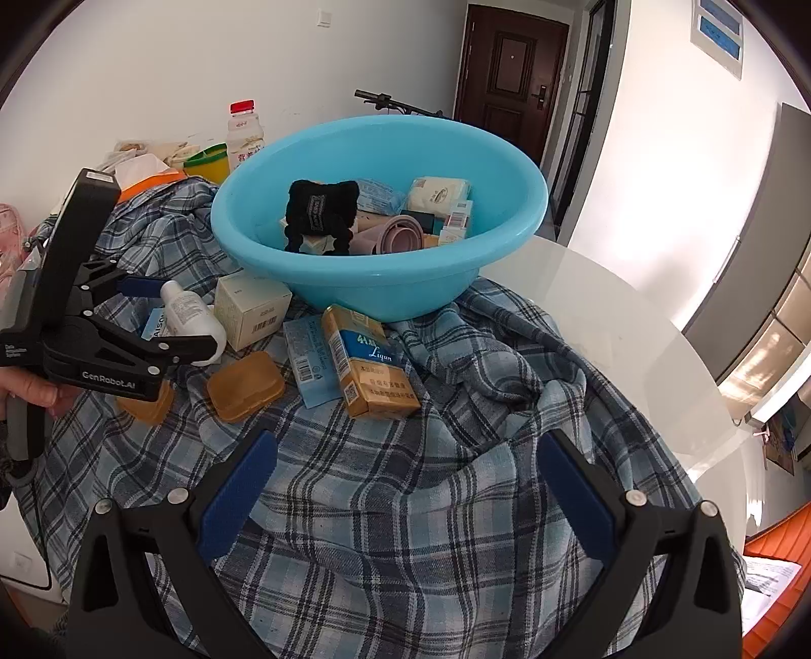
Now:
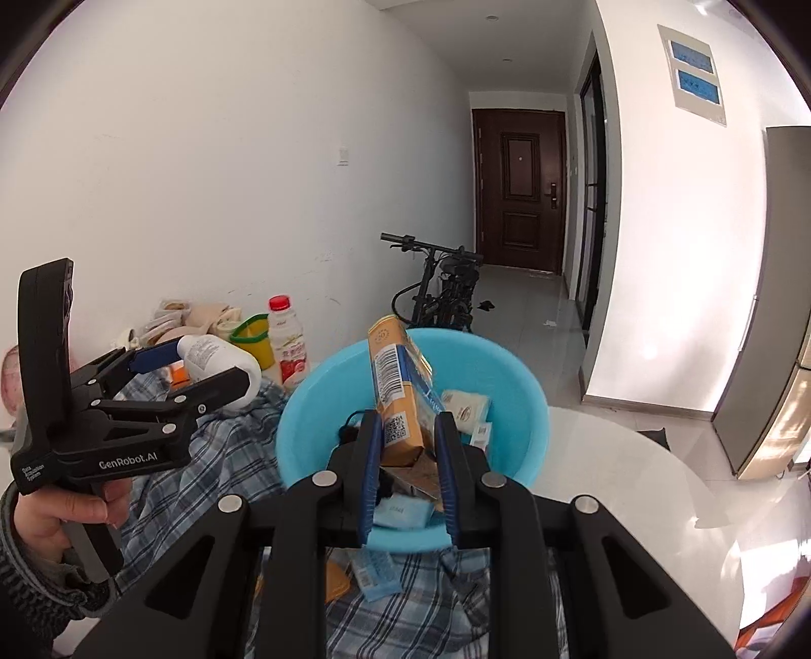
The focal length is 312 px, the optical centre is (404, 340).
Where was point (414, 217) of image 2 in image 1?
[391, 88]
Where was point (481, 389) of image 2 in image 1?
[460, 174]
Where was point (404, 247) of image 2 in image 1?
[379, 105]
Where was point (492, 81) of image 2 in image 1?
out of view
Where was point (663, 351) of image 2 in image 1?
[637, 256]
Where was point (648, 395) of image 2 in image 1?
hidden
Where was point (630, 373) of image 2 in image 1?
hidden
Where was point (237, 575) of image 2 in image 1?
on the gripper
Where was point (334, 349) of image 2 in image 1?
hidden
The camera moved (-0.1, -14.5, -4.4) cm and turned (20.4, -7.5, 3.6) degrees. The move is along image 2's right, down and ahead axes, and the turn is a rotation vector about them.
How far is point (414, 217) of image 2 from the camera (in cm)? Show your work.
In image 1: (391, 88)
Lens distortion: too large to triangulate
Estimated depth: about 212.5 cm
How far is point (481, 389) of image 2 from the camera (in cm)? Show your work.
In image 1: (460, 174)
Lens distortion: too large to triangulate
Estimated depth: about 41.6 cm
